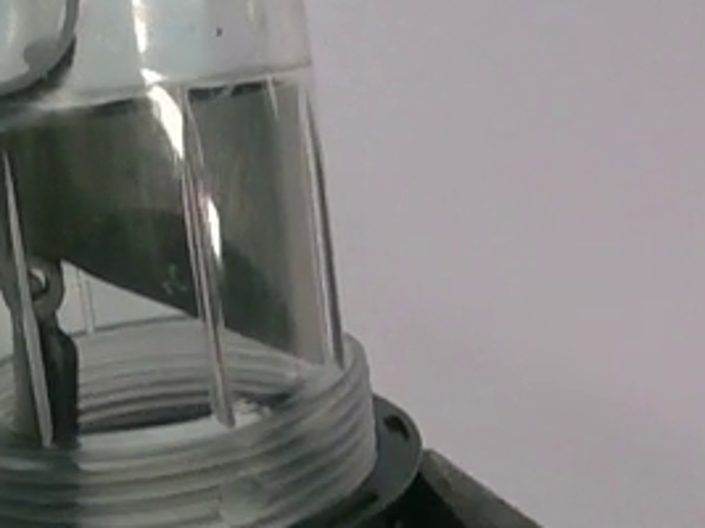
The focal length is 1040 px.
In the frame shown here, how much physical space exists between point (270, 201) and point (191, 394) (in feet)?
0.08

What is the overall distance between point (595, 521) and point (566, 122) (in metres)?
0.27

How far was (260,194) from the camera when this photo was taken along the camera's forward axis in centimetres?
11.4

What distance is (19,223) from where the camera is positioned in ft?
0.34

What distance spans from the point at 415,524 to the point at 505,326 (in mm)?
614

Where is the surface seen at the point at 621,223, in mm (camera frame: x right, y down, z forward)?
(170, -25, 714)

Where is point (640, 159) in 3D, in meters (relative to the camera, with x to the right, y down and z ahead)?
(0.181, -0.065, 0.713)

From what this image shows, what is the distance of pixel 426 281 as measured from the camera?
761 mm

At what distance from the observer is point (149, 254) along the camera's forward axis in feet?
0.35

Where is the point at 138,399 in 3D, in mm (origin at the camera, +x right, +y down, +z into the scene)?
(-23, 14, 107)

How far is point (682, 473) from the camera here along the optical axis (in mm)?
684

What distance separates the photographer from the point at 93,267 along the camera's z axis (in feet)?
0.35

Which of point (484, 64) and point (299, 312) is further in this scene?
point (484, 64)

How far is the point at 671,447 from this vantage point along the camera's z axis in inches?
27.09

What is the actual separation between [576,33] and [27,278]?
0.68m

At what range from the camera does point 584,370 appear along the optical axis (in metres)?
0.71

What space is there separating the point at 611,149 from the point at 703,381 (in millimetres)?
160

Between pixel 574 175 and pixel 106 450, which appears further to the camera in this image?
pixel 574 175

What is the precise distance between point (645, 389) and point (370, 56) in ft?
1.01

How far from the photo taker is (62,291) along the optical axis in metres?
0.11
